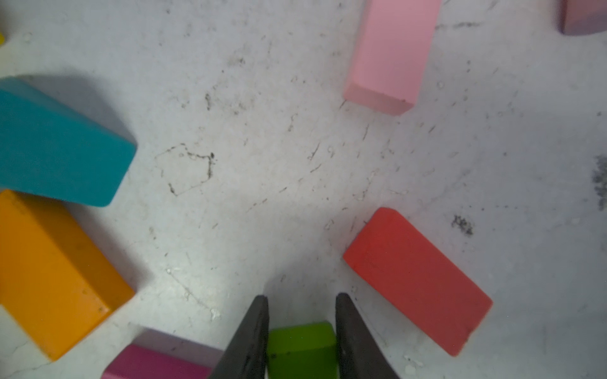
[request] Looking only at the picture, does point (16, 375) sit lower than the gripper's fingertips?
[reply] Yes.
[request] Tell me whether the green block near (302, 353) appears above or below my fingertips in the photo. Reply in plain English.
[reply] In the photo, the green block near (302, 353) is below the fingertips.
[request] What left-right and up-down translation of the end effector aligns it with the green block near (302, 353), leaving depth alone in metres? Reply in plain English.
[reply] Jog 0.002 m to the right and 0.007 m down.
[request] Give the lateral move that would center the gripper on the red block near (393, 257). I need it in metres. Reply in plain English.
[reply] Close to 0.040 m to the right.
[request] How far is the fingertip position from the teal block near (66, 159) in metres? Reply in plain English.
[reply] Distance is 0.106 m.
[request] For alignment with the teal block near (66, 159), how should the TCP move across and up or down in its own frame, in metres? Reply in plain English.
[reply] To line the gripper up with the teal block near (66, 159) in its own frame, it should move 0.087 m to the left and 0.058 m up.
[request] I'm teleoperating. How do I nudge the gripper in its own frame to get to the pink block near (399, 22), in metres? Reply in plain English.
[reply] The TCP reaches the pink block near (399, 22) after a tool-frame translation of 0.043 m to the right, 0.103 m up and 0.045 m forward.
